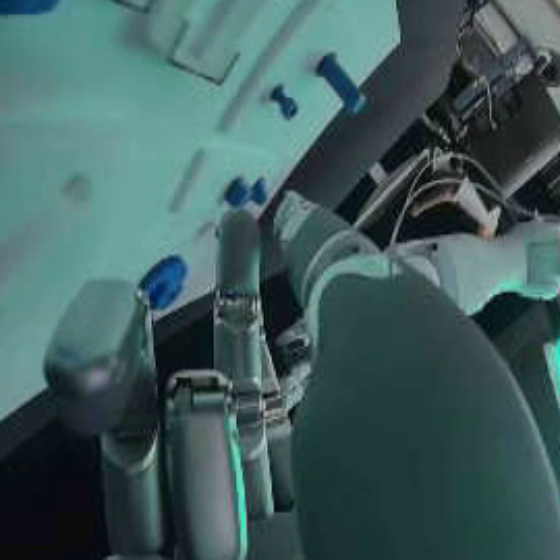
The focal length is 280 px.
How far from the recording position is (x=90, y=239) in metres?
0.167

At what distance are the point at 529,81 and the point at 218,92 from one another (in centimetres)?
173.9

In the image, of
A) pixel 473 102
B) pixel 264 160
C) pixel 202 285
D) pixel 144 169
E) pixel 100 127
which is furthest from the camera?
pixel 473 102

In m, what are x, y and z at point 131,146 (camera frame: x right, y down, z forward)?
(-0.087, -0.065, 0.150)

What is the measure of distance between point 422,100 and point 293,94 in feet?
1.479

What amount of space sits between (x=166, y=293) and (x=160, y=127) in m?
0.160

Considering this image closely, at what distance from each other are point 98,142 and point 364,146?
18.62 inches

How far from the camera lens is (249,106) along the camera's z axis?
0.199 meters

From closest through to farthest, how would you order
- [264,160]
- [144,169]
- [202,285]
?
[144,169] → [264,160] → [202,285]

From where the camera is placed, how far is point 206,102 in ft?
0.557

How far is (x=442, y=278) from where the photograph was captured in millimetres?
355

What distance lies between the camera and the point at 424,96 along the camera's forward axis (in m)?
0.503

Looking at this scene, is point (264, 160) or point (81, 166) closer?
point (81, 166)

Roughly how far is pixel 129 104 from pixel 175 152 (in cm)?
5.4

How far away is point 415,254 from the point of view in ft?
1.249

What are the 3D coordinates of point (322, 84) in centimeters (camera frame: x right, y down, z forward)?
(3.5, -14.7, 23.9)

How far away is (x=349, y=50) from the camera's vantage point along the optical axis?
0.736 feet

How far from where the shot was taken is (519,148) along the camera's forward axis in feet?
3.530

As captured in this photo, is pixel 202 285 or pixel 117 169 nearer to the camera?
pixel 117 169

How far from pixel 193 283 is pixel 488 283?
447 millimetres

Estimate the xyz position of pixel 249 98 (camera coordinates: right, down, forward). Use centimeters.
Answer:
(-2.3, -10.5, 19.1)

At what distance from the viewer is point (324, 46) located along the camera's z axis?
19.8 centimetres

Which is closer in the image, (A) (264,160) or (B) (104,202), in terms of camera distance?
(B) (104,202)
